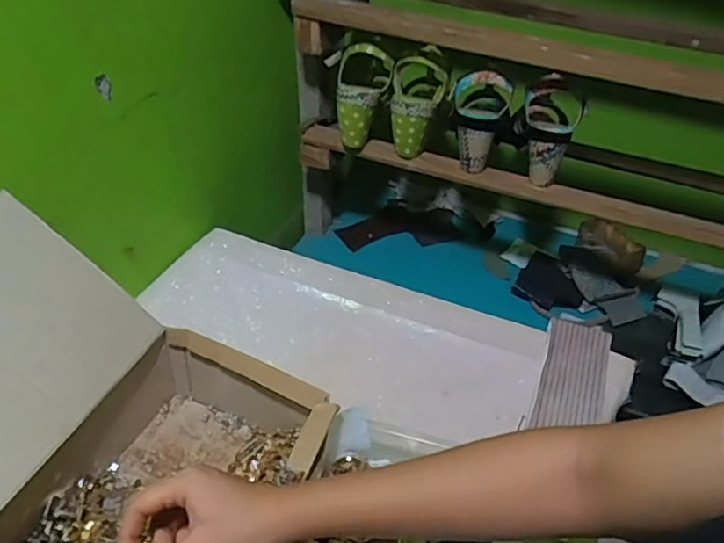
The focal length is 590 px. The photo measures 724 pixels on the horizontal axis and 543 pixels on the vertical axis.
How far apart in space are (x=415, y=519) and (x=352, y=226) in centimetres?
80.0

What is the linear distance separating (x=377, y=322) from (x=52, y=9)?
479 millimetres

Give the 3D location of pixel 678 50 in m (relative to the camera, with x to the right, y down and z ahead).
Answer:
(0.441, -0.308, 0.794)

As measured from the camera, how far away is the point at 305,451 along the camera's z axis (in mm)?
513

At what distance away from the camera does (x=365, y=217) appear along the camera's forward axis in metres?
1.168

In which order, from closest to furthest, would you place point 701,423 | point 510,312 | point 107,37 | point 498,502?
point 701,423 < point 498,502 < point 107,37 < point 510,312

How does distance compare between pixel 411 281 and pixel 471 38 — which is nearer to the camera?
pixel 471 38

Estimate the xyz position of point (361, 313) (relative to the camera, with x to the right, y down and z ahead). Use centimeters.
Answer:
(0.0, 5.5, 77.7)

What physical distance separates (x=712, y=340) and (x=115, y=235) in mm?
862

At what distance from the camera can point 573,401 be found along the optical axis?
27.05 inches

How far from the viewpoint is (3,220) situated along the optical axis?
0.550 meters

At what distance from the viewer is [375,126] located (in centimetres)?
98.8

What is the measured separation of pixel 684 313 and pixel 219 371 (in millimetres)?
781

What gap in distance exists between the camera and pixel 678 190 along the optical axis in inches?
36.79

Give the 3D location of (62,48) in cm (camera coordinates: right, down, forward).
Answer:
(-29.2, -21.8, 60.9)

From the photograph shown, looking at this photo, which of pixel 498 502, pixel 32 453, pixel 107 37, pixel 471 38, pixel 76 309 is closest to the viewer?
pixel 498 502

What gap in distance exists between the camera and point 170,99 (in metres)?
0.777

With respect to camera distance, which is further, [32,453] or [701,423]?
[32,453]

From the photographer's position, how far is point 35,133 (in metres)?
0.601

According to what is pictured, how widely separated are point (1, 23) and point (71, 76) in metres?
0.082

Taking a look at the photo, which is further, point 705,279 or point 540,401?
point 705,279

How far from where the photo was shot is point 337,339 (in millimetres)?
751

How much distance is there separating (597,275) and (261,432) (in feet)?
2.279
